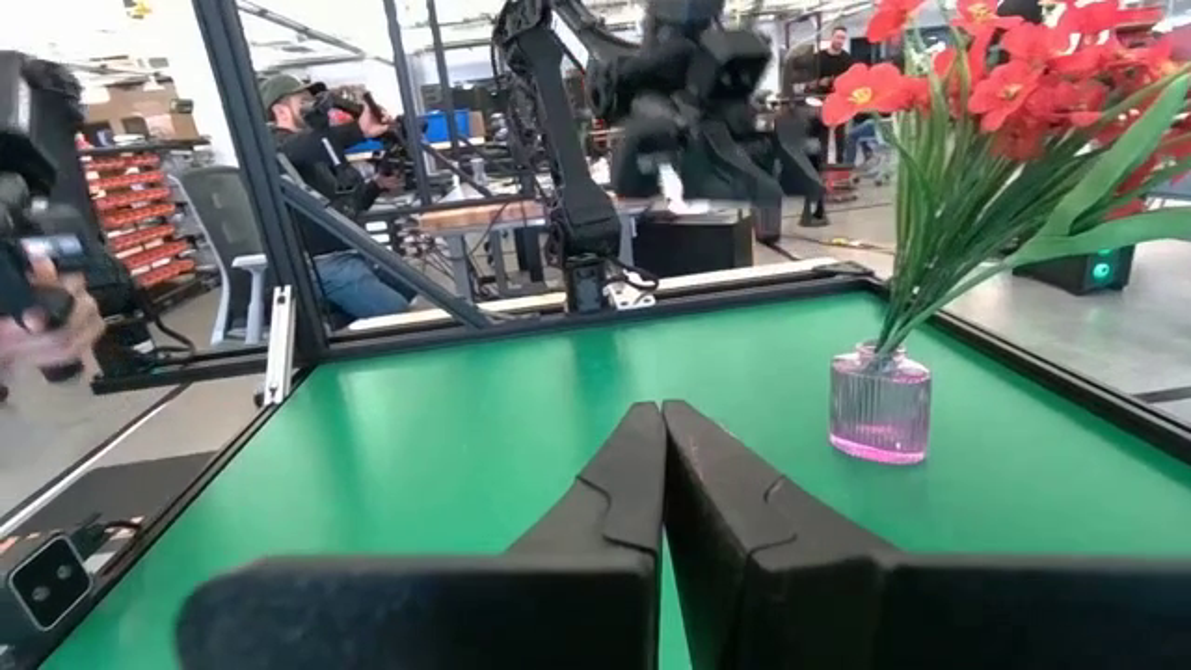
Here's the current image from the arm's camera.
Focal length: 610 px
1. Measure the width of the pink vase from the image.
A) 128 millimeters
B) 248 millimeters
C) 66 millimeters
C
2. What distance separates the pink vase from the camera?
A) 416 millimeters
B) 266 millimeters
A
